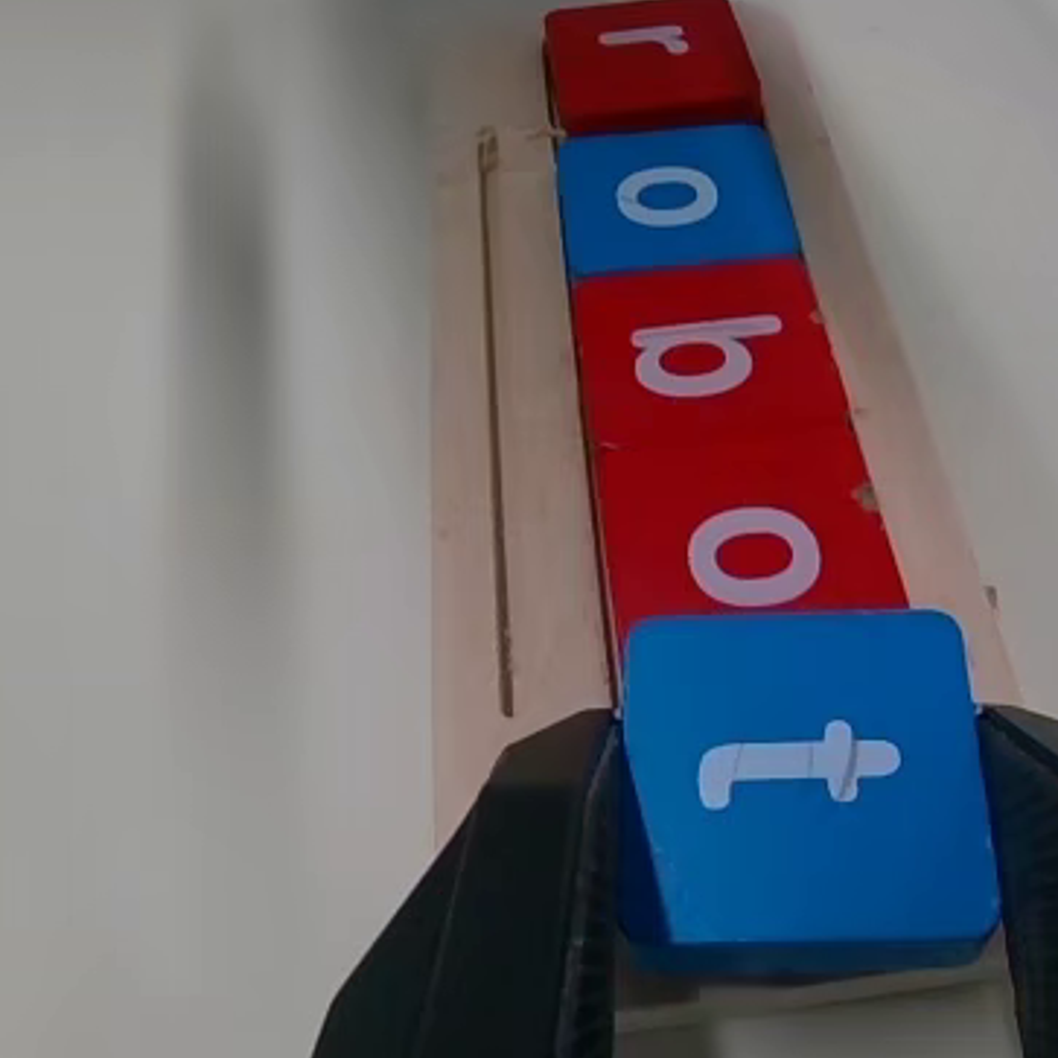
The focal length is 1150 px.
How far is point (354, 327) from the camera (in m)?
0.162
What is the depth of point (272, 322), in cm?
16.4
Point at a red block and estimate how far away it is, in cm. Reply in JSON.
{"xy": [663, 62], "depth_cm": 16.1}
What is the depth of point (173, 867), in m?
0.119
